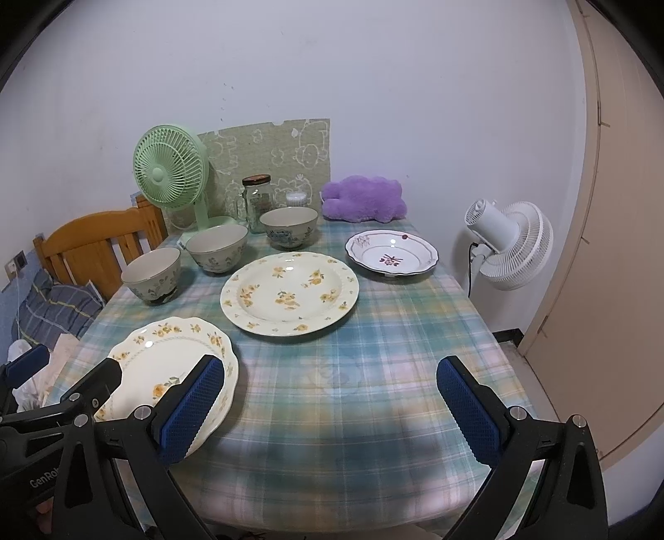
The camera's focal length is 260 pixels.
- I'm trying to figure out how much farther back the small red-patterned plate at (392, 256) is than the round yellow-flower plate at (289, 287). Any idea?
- 7.7 centimetres
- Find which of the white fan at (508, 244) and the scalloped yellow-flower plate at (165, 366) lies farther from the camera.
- the white fan
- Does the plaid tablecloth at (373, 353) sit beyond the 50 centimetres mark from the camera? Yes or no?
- no
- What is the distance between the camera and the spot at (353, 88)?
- 53.9 centimetres
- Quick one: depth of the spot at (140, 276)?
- 39.4 centimetres
